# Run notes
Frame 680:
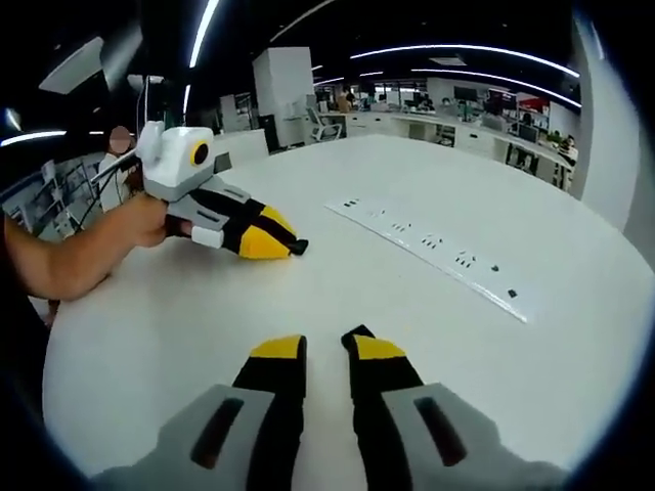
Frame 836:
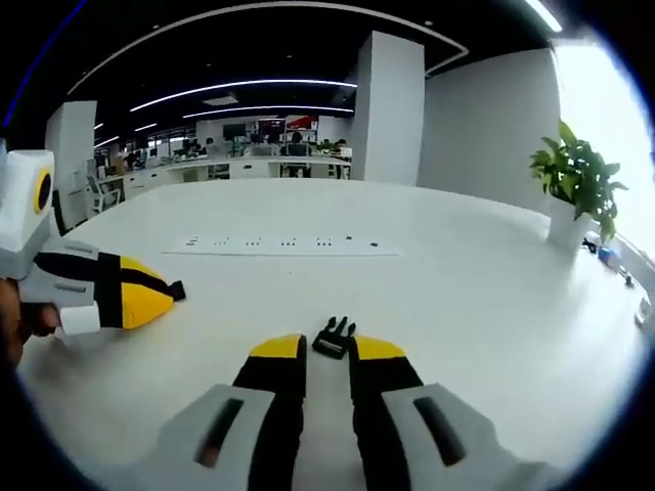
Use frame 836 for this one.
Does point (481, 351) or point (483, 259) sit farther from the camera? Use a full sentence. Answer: Comparing point (481, 351) with point (483, 259), the object at greater depth is point (483, 259).
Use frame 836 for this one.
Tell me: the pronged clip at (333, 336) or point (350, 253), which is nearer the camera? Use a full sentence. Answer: Of the pronged clip at (333, 336) and point (350, 253), the shallower in depth is the pronged clip at (333, 336).
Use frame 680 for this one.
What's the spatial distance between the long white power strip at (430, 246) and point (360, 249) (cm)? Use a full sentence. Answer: Point (360, 249) lies at a distance from the long white power strip at (430, 246) of about 7 centimeters.
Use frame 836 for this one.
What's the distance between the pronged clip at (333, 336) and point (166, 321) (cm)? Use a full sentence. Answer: Taking depth into account, the pronged clip at (333, 336) and point (166, 321) are 12 centimeters apart.
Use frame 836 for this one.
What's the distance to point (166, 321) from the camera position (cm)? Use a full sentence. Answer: The camera sees point (166, 321) at a depth of 12 centimeters.
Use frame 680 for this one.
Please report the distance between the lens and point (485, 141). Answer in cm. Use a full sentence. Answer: Measured from the camera, point (485, 141) is 138 centimeters away.
